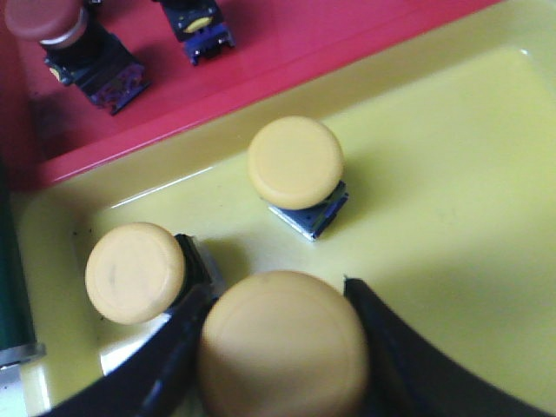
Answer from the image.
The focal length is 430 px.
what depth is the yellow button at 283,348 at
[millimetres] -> About 85 millimetres.
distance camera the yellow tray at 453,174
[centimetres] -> The yellow tray at 453,174 sits about 23.5 centimetres away.
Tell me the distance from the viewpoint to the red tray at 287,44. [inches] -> It's about 10.5 inches away.
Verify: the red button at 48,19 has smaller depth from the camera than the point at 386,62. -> yes
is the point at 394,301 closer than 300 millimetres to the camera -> yes
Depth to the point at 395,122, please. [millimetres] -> The depth is 247 millimetres.
